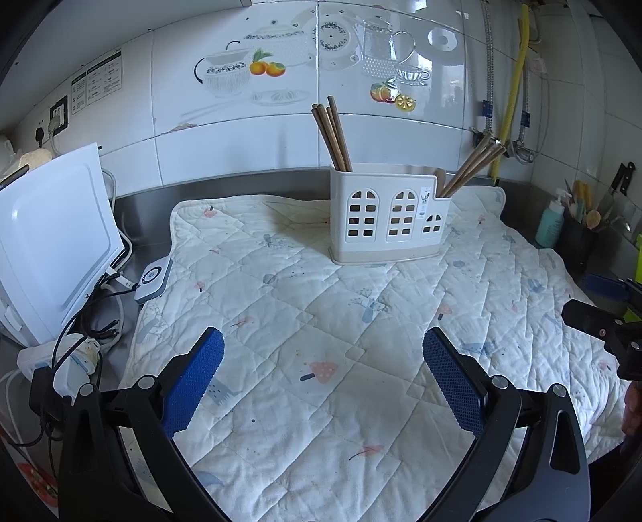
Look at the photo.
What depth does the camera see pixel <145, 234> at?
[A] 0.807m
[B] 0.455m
[B]

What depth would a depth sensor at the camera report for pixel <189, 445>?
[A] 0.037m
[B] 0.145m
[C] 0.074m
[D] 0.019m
[B]

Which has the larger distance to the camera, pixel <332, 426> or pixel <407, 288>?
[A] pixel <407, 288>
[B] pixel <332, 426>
[A]

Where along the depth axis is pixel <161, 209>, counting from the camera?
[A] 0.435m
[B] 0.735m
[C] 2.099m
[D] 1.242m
[A]

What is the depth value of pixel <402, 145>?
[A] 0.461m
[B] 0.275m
[A]

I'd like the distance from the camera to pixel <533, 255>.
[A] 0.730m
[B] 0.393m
[B]

